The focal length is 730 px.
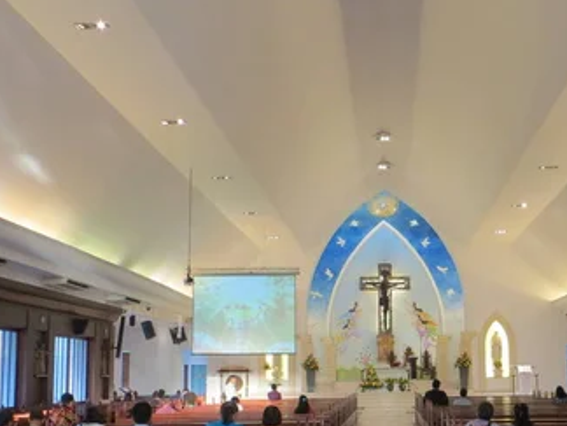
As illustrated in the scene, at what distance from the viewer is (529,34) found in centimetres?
723

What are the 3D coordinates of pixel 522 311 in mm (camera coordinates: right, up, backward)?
(6343, -2586, -18645)

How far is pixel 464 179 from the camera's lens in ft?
45.3

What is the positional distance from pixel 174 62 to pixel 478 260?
1340cm

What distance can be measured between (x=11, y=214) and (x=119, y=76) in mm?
2827

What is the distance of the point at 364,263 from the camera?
22016mm

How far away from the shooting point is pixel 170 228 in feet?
41.5

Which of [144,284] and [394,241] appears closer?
[144,284]

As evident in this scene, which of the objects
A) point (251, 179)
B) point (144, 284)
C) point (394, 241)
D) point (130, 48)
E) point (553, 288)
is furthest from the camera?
point (394, 241)

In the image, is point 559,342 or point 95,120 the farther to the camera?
point 559,342

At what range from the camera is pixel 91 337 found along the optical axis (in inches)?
569

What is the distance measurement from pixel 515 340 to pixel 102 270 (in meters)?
11.3

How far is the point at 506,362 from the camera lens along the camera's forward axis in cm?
1849

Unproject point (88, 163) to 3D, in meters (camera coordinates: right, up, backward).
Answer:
(-2.31, 0.57, -9.15)

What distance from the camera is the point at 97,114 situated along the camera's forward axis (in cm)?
824

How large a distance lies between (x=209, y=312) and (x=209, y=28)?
232 inches

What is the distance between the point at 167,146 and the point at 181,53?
266 cm

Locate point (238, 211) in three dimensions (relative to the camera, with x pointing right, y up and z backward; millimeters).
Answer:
(-817, 17, -13904)

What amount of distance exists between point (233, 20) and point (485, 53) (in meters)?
2.92

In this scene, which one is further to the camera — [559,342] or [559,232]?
[559,342]

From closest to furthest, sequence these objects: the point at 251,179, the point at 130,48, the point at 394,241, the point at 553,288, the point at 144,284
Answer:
the point at 130,48 → the point at 251,179 → the point at 144,284 → the point at 553,288 → the point at 394,241

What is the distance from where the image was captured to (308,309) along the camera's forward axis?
19.7 metres

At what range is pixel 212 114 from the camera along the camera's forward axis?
28.8 ft
